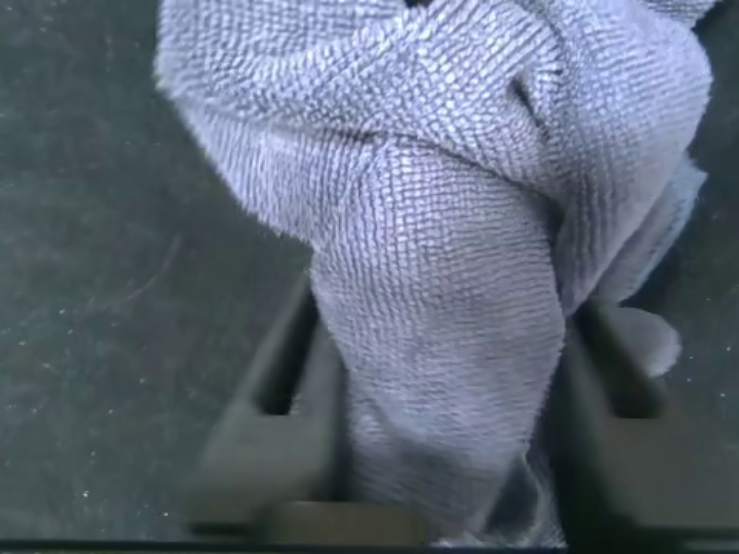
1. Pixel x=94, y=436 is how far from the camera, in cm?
14.6
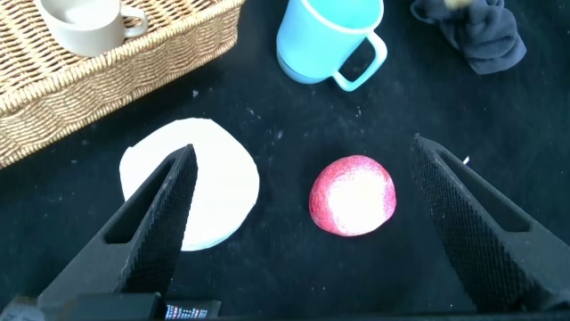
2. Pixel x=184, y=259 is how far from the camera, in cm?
23.0
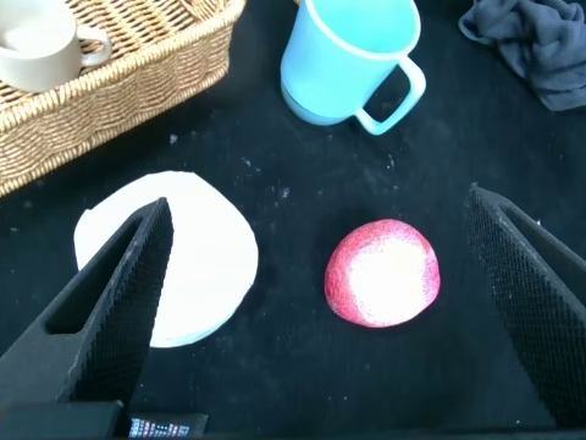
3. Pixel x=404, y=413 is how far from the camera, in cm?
26.5
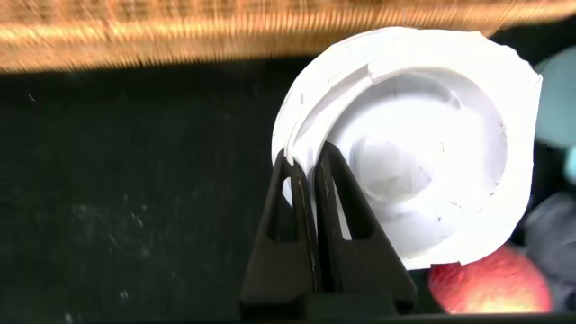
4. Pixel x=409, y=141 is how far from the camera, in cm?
13.1
